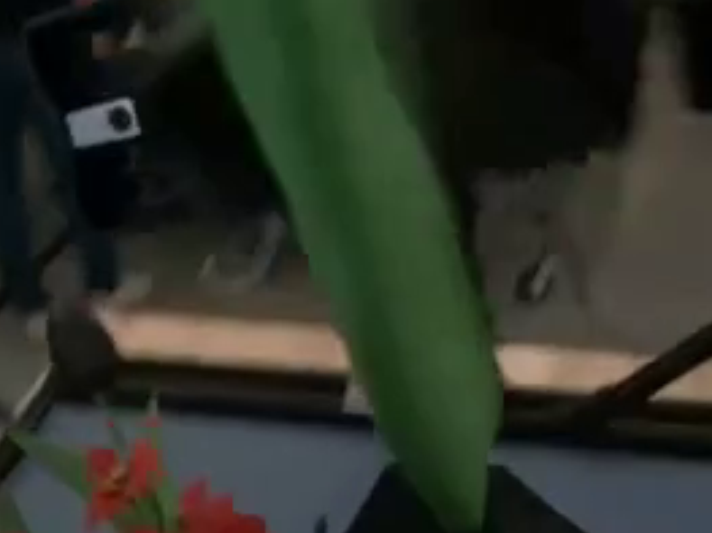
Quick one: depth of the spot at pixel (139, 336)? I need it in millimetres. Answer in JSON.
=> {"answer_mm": 972}
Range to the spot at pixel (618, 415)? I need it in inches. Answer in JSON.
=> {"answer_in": 32.5}
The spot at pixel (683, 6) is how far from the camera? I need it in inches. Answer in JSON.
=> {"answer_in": 6.9}
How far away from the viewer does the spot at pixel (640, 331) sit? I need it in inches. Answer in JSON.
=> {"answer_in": 108.6}
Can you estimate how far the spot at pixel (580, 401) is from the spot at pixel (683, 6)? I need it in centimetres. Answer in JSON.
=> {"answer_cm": 70.1}
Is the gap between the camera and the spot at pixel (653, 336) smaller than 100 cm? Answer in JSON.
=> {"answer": false}
